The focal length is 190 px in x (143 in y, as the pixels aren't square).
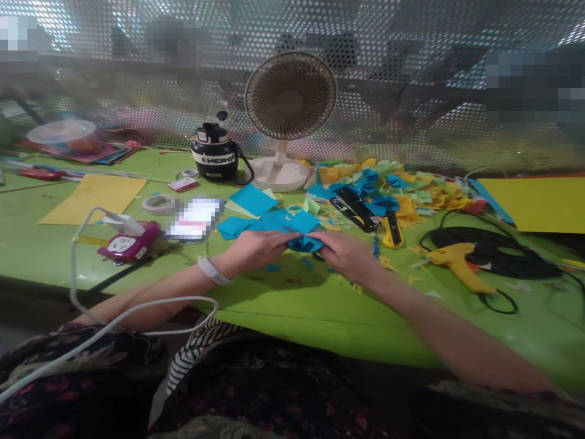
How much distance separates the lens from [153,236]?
331 mm

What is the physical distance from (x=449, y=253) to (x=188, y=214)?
53.4 cm

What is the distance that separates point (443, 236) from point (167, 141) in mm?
886

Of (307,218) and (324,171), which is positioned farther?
(324,171)

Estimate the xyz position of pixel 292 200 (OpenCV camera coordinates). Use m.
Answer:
(-0.003, -0.067, 0.508)

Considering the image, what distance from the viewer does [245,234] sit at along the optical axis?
0.277 meters

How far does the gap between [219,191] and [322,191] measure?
0.281 metres

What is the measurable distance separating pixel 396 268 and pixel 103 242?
1.555ft

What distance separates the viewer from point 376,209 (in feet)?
1.700

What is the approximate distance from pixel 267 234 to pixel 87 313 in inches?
9.90

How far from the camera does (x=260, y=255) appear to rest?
0.258 m

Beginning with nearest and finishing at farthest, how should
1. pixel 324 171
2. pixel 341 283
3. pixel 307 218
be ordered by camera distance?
pixel 341 283 → pixel 307 218 → pixel 324 171

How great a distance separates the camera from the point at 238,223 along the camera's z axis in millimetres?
408

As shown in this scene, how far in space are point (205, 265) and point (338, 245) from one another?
0.192m

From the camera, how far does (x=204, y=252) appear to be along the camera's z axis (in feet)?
1.114

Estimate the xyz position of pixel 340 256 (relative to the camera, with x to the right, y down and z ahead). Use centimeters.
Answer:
(6.6, 6.9, 27.9)

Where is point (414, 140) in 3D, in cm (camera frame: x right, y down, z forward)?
(49.8, -43.1, 87.7)

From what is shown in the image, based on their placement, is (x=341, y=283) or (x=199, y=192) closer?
(x=341, y=283)

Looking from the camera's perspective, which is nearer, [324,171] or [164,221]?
[164,221]

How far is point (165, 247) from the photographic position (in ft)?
1.085

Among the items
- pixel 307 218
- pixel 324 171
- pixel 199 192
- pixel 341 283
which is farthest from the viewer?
pixel 324 171

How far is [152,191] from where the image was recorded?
1.488ft

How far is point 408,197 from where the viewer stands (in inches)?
21.01
